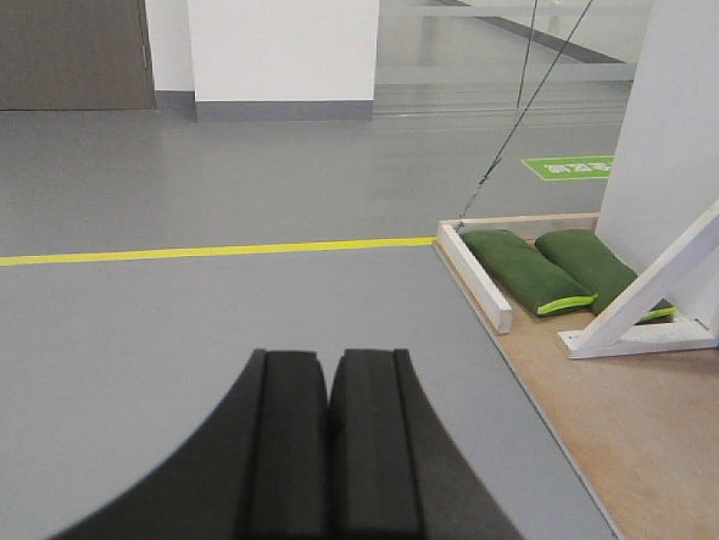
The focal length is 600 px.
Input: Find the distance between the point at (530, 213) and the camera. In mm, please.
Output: Close to 2317 mm.
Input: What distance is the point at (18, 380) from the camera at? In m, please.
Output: Roughly 1.406 m.
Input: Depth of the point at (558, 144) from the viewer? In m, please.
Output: Its depth is about 2.990 m.
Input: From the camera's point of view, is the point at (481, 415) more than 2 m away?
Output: Nope
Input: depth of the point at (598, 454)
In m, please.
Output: Roughly 1.269 m.
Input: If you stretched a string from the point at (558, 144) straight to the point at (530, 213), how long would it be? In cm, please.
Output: I'd say 85.0 cm.
